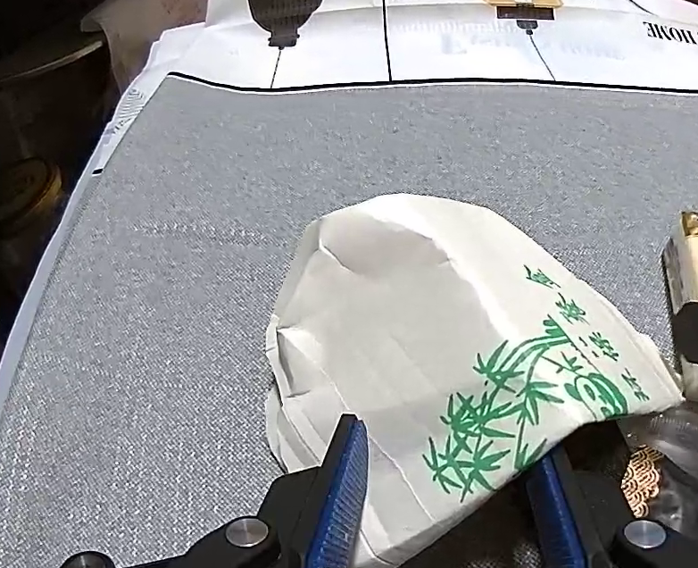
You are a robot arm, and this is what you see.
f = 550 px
<question>is the point at (x=186, y=243) behind the point at (x=242, y=554) depth-wise
A: No
B: Yes</question>
<answer>B</answer>
<question>Tell me the depth offset from the point at (x=34, y=444) to the point at (x=22, y=214).
A: 6.8 inches
B: 1.7 inches
C: 3.4 inches</question>
<answer>A</answer>
<question>Who's farther from the camera here, the point at (x=565, y=528) or the point at (x=319, y=1)?
A: the point at (x=319, y=1)
B: the point at (x=565, y=528)</question>
<answer>A</answer>
<question>how far away is the point at (x=653, y=348) from the camera in this shot
A: 7.5 inches
B: 5.3 inches</question>
<answer>B</answer>
